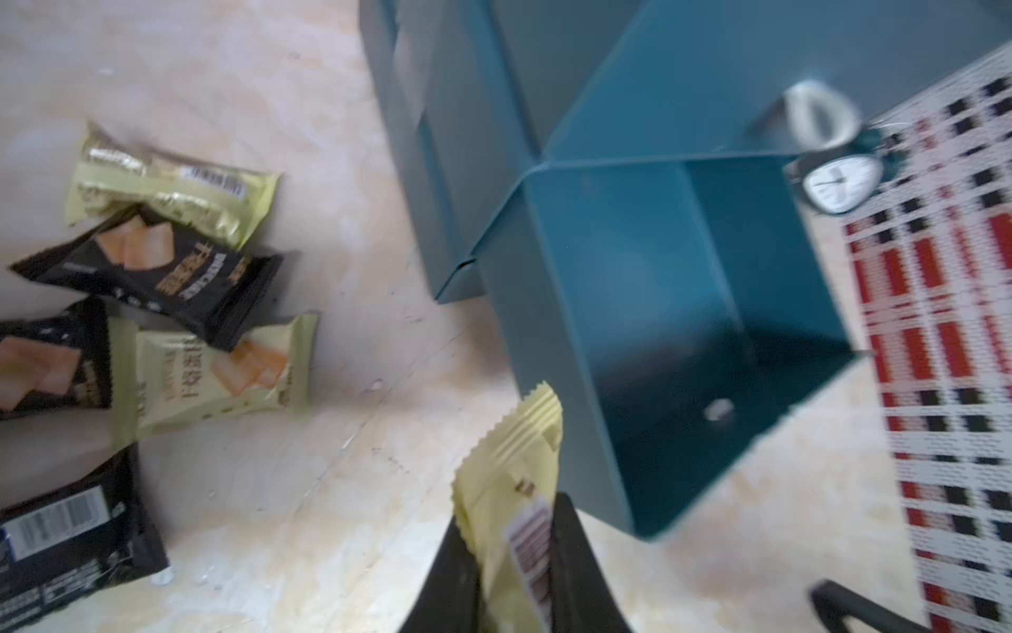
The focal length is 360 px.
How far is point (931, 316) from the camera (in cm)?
48.5
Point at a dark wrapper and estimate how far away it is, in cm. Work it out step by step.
Position in the image: (142, 260)
Opposite edges: (131, 305), (163, 216)
Size in pixels = √((163 - 131)² + (305 - 216)²) = 95 px
Real size ≈ 4.5 cm
Distance = focal length · real size / size in pixels = 360 · 4.5 / 95 = 17.1 cm
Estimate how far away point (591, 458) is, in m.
0.126
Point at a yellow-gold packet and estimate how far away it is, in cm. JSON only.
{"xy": [511, 557], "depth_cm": 7.3}
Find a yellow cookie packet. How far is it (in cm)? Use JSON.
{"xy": [177, 381], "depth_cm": 16.9}
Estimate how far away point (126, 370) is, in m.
0.162
